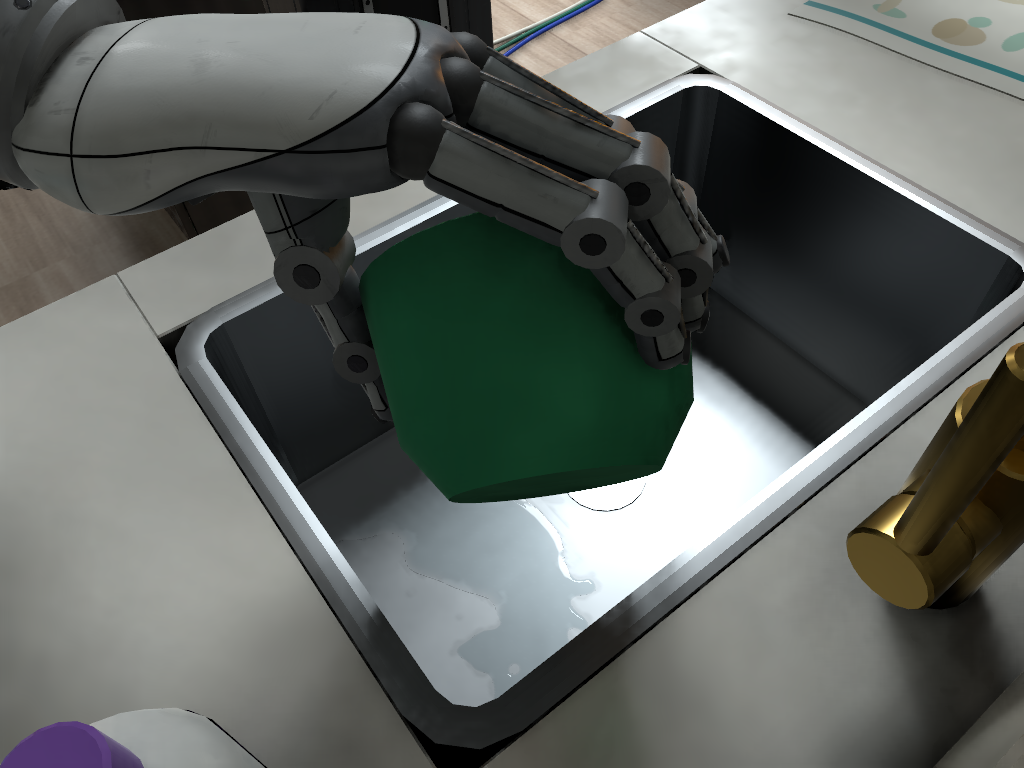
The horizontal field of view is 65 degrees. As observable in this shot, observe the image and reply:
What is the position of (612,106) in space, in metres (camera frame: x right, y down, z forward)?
(0.063, -0.175, 0.509)

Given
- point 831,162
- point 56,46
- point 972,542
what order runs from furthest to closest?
point 831,162, point 972,542, point 56,46

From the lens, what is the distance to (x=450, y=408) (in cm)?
23.5

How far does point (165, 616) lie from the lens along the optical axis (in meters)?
0.311

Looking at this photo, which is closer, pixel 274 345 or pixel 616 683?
pixel 616 683

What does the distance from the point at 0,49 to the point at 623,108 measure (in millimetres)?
379

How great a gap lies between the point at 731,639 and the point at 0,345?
0.371 metres

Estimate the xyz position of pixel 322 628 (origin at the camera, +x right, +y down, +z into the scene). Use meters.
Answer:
(-0.072, 0.092, 0.305)

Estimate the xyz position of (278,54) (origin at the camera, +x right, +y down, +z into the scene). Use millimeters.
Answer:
(-56, -80, 195)

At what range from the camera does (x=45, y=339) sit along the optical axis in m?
0.404

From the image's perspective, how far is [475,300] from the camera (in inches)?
9.12

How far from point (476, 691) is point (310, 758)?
0.579 feet

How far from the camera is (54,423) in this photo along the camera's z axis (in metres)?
0.371

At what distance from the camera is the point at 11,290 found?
1683mm

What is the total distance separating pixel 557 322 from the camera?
0.229 metres

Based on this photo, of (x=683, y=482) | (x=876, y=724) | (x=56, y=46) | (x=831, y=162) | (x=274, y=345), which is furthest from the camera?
(x=683, y=482)

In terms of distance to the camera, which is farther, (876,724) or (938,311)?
(938,311)

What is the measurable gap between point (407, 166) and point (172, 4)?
133.2 cm

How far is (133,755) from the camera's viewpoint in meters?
0.170

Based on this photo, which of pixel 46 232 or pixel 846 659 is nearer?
pixel 846 659

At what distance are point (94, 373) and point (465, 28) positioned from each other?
70.0cm

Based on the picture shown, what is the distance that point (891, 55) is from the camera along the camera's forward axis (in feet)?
1.744
